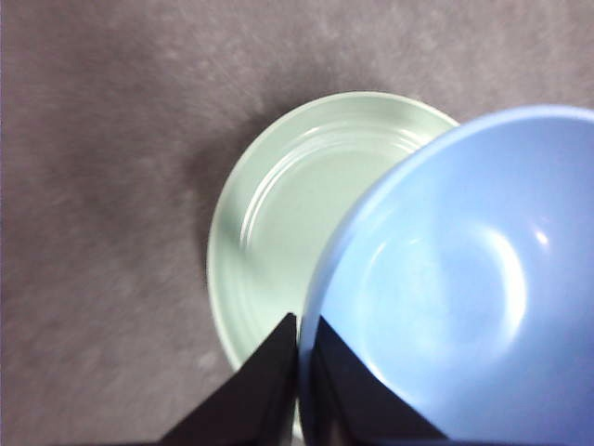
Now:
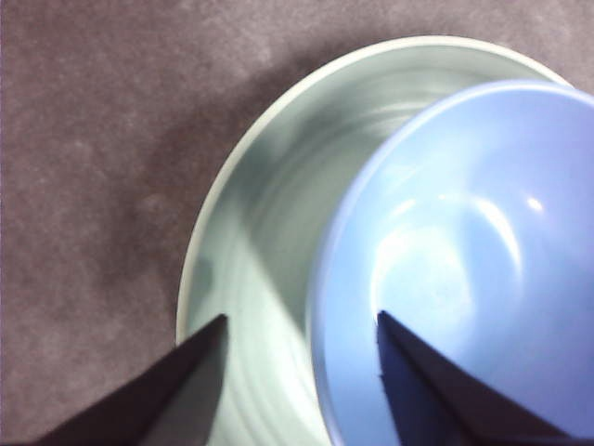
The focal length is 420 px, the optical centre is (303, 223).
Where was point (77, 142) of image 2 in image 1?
[144, 158]
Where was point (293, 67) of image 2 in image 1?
[277, 112]
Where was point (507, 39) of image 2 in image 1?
[418, 92]
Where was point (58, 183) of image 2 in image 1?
[133, 183]
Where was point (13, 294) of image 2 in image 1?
[104, 250]
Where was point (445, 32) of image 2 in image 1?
[374, 89]
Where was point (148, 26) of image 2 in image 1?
[187, 89]
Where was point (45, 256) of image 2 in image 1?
[124, 227]
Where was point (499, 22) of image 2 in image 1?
[411, 82]
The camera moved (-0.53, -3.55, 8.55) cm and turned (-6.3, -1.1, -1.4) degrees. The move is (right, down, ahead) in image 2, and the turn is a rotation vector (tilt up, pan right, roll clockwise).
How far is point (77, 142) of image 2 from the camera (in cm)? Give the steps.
Match in image 1: (144, 158)
Lens distortion: small
With the camera's turn undone = (144, 158) rotated by (6.3, 1.1, 1.4) degrees = (152, 106)
Parallax in x = 152 - 77 = 75 px
Pixels from centre = 152 - 303 = -151 px
Depth = (focal length * move right - pixels from centre * move ahead) / parallax = (420 * (-0.53) - (-151) * 8.55) / 75 = (-222.6 - (-1291.05)) / 75 = 1068.45 / 75 = 14.2 cm
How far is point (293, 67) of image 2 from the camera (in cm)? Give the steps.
Match in image 1: (277, 112)
Lens distortion: small
With the camera's turn undone = (277, 112) rotated by (6.3, 1.1, 1.4) degrees = (288, 61)
Parallax in y = 61 - 67 = -6 px, too small to triangulate
Depth by eye ~ 16.2 cm
